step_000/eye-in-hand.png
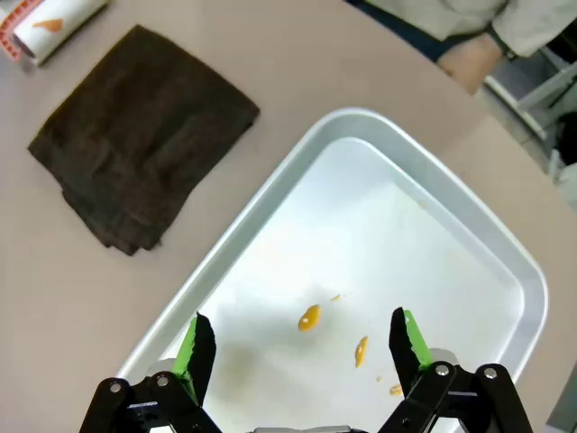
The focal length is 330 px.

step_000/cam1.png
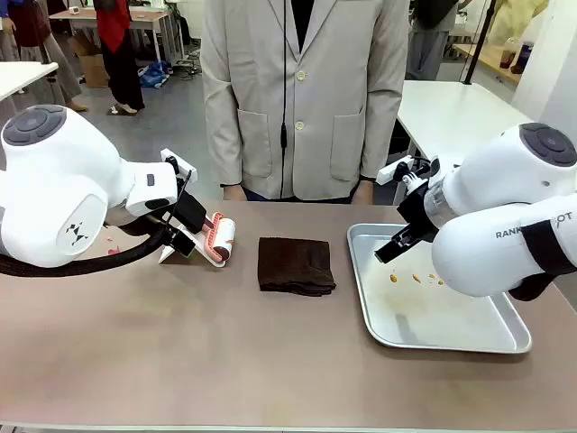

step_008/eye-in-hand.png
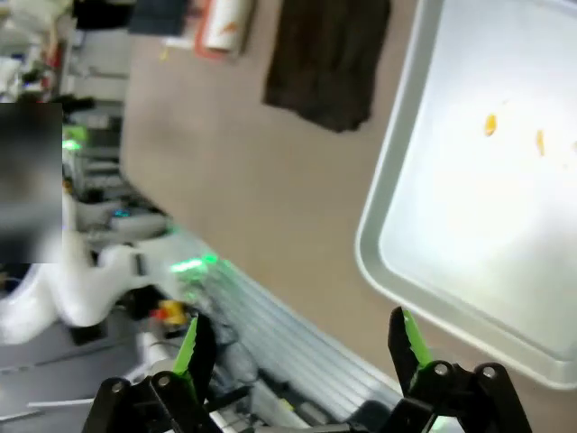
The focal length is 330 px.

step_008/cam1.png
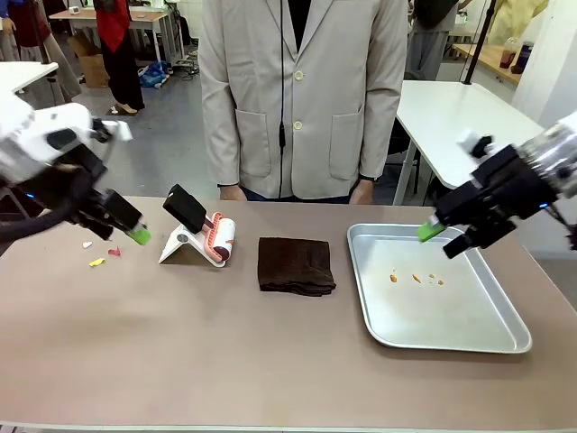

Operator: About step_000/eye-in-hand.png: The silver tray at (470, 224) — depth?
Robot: 27.3 cm
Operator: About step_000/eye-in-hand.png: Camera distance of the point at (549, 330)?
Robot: 27.5 cm
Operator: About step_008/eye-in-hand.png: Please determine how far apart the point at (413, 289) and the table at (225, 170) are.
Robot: 34.1 cm
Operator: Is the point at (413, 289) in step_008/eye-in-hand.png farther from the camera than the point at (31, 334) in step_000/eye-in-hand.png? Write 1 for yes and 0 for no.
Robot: 1
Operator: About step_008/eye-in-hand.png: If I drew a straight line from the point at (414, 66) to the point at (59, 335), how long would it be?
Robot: 327.8 cm
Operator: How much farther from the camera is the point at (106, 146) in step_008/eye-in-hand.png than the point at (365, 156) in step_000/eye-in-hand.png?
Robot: 164.7 cm
